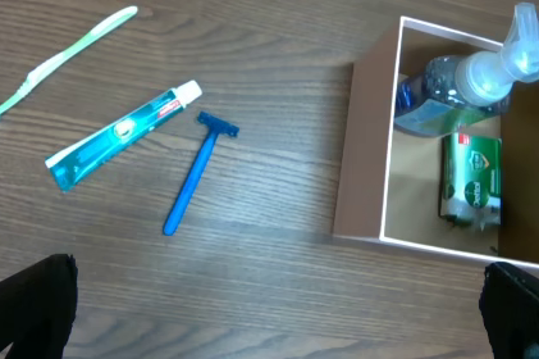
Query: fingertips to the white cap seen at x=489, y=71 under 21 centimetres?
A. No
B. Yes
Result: A.
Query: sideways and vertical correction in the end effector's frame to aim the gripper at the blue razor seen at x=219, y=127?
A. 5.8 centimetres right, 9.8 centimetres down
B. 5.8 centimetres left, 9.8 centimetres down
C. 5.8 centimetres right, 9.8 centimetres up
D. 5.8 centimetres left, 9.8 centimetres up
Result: B.
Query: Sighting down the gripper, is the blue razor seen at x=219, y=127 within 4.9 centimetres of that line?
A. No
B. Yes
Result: A.
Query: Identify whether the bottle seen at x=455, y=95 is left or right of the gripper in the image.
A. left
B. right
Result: B.
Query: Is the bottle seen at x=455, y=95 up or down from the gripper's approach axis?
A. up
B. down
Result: B.
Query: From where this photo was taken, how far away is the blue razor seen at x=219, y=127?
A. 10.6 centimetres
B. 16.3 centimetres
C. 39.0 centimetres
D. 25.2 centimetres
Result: C.
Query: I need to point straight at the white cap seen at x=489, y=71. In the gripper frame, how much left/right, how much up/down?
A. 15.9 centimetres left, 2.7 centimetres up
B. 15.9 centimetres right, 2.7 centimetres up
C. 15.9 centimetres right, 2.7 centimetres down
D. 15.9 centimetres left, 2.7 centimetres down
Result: C.
